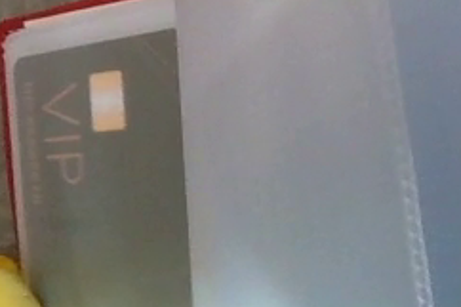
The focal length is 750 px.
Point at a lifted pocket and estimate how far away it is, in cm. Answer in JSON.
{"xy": [298, 258], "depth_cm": 9.4}
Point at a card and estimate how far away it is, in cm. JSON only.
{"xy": [119, 279], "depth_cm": 14.0}
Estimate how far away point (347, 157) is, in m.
0.090
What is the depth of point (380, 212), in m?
0.090
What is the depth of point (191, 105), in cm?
10.1
